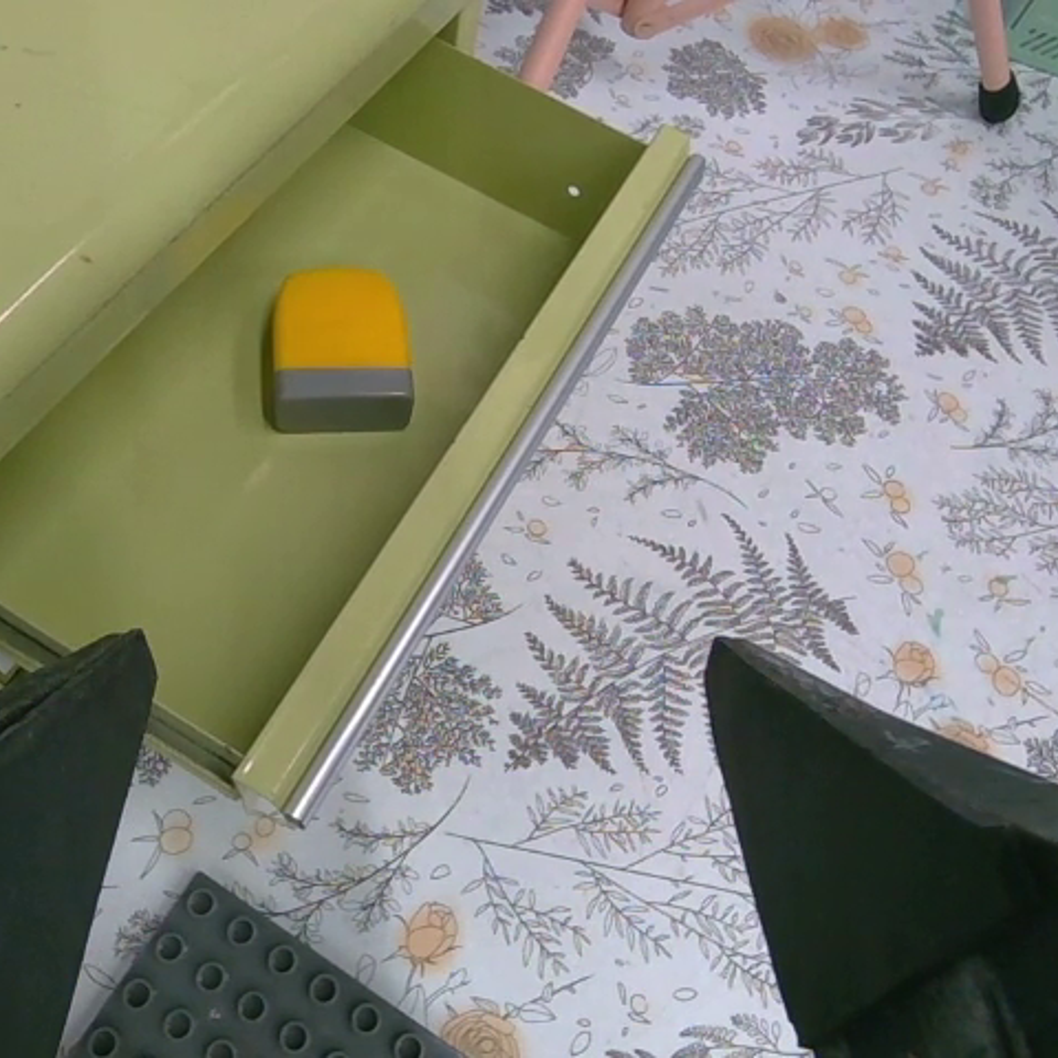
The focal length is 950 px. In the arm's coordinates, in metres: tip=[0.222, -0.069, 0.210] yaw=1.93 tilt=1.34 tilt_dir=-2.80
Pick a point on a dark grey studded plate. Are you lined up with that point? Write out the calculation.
Dark grey studded plate: pixel (230, 992)
Going straight down, the gripper lands at: (376, 855)
Gap right in the picture ≈ -0.045 m
Gap up in the picture ≈ -0.044 m
Picture right, in the arm's axes = (cos(yaw), sin(yaw)) = (cos(1.93), sin(1.93)) = (-0.352, 0.936)
Picture up, in the arm's axes = (-sin(yaw), cos(yaw)) = (-0.936, -0.352)
Move = gap right * picture right + gap up * picture up = -0.045 * (-0.352, 0.936) + (-0.044) * (-0.936, -0.352) = (0.057, -0.027) m
New position = tip + move = (0.222, -0.069) + (0.057, -0.027) = (0.279, -0.096) m
Distance to move = sqrt(0.057^2 + (-0.027)^2) = 0.063 m
Lined up (within 0.02 m)? 0.063 >= 0.02, so no
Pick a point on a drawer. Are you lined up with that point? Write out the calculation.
Drawer: pixel (190, 527)
Going straight down, the gripper lands at: (376, 855)
Gap right in the picture ≈ -0.062 m
Gap up in the picture ≈ 0.081 m
Picture right, in the arm's axes = (cos(yaw), sin(yaw)) = (cos(1.93), sin(1.93)) = (-0.352, 0.936)
Picture up, in the arm's axes = (-sin(yaw), cos(yaw)) = (-0.936, -0.352)
Move = gap right * picture right + gap up * picture up = -0.062 * (-0.352, 0.936) + 0.081 * (-0.936, -0.352) = (-0.054, -0.087) m
New position = tip + move = (0.222, -0.069) + (-0.054, -0.087) = (0.168, -0.156) m
Distance to move = sqrt((-0.054)^2 + (-0.087)^2) = 0.102 m
Lined up (within 0.02 m)? 0.102 >= 0.02, so no
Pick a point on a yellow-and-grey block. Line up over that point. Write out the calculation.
Yellow-and-grey block: pixel (340, 320)
Going straight down, the gripper lands at: (376, 855)
Gap right in the picture ≈ -0.021 m
Gap up in the picture ≈ 0.148 m
Picture right, in the arm's axes = (cos(yaw), sin(yaw)) = (cos(1.93), sin(1.93)) = (-0.352, 0.936)
Picture up, in the arm's axes = (-sin(yaw), cos(yaw)) = (-0.936, -0.352)
Move = gap right * picture right + gap up * picture up = -0.021 * (-0.352, 0.936) + 0.148 * (-0.936, -0.352) = (-0.131, -0.072) m
New position = tip + move = (0.222, -0.069) + (-0.131, -0.072) = (0.091, -0.141) m
Distance to move = sqrt((-0.131)^2 + (-0.072)^2) = 0.149 m
Lined up to begin with (within 0.02 m)? 0.149 >= 0.02, so no
